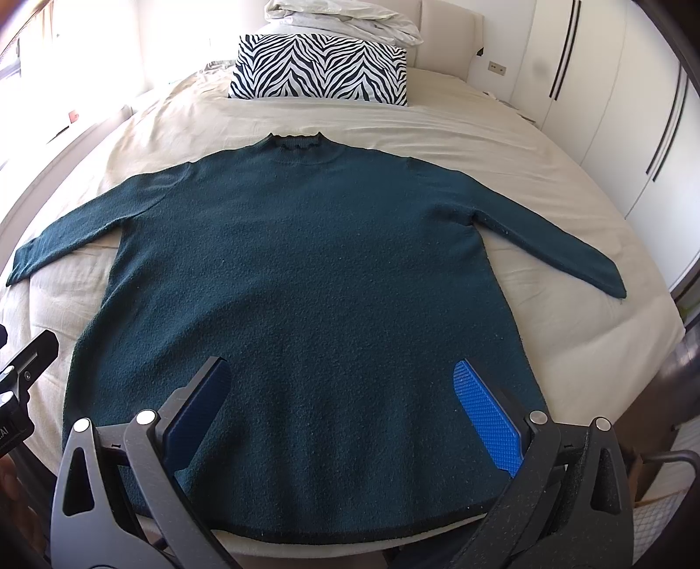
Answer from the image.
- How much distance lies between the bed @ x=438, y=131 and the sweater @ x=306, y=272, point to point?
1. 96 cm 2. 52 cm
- 2
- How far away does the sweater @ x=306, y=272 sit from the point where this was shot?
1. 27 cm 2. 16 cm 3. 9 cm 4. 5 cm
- 1
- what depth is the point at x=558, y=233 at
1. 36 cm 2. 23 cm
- 1
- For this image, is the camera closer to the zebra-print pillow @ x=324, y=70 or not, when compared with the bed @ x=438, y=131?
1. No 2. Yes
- 1
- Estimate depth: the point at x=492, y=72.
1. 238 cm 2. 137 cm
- 2
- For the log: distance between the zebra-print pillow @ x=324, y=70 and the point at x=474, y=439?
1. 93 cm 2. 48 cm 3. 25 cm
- 1
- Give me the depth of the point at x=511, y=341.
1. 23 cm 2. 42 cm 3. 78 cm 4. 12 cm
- 1
